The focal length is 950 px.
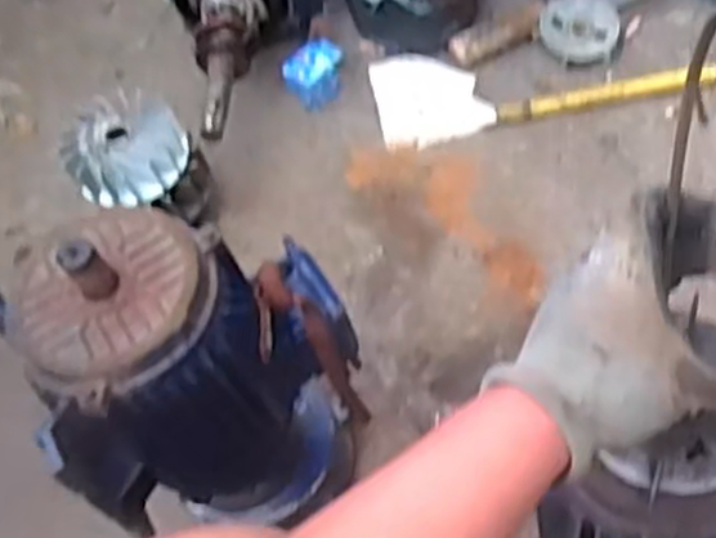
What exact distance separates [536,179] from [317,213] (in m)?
0.278

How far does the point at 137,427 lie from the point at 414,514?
38.5cm

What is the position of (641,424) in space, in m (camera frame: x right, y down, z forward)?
(0.138, 0.075, 0.448)

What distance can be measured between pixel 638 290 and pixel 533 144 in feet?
2.561

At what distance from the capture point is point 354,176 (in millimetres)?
1241

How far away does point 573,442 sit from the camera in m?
0.441

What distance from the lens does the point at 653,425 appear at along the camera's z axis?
0.449 m

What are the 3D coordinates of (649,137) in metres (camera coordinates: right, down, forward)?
(0.370, -0.166, 1.181)

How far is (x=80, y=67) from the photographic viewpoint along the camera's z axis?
4.608ft

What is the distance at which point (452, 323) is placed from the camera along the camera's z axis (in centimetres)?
110.8

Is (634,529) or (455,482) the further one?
(634,529)

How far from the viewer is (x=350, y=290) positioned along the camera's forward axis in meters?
1.149

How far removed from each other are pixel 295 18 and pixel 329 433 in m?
0.608

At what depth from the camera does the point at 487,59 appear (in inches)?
50.75

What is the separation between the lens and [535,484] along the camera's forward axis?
433 millimetres

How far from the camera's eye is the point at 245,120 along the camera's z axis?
4.361 ft

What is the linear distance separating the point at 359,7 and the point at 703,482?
2.926 feet

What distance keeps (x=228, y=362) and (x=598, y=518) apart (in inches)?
12.31

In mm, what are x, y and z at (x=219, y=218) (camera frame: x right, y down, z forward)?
(-171, -63, 1246)
